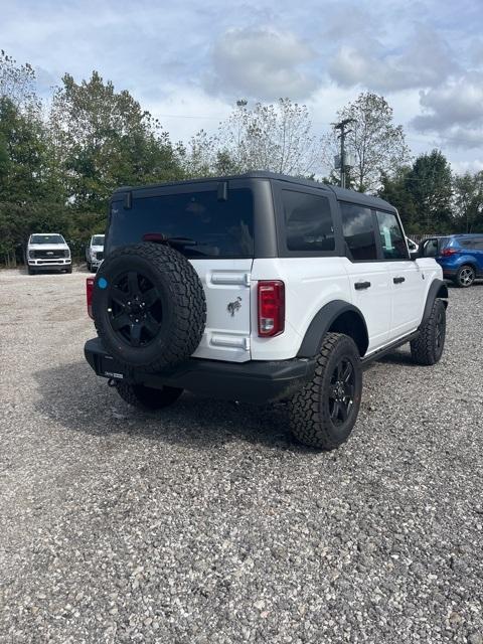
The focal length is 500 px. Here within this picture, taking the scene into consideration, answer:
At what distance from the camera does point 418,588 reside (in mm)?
2287

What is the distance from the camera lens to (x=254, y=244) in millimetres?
3221

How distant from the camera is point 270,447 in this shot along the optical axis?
3.75 meters

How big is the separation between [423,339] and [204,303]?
11.6ft

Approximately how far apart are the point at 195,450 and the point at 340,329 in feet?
4.78

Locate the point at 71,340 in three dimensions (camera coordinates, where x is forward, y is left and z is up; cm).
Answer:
(811, 273, -30)

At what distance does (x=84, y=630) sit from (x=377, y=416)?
3000 mm

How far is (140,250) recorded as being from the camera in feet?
10.8

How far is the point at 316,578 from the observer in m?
2.37

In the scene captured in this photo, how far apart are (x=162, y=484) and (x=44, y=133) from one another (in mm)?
33219

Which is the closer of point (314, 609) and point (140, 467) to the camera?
point (314, 609)

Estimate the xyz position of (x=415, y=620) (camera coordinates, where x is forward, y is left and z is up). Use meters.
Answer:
(2.10, -0.72, -1.24)

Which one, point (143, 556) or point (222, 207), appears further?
point (222, 207)

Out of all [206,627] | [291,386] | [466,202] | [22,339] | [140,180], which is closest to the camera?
[206,627]

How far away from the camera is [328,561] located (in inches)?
97.7

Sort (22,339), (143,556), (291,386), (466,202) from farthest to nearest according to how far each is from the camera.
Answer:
(466,202) → (22,339) → (291,386) → (143,556)

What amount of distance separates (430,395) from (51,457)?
348 cm

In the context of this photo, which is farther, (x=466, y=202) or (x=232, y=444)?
(x=466, y=202)

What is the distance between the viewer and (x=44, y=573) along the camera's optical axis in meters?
2.44

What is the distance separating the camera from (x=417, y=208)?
49406mm

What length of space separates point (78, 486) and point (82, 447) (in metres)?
0.64

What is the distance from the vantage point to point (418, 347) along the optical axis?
5.98 metres

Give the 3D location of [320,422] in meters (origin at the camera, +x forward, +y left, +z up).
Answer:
(3.44, -0.54, -0.68)
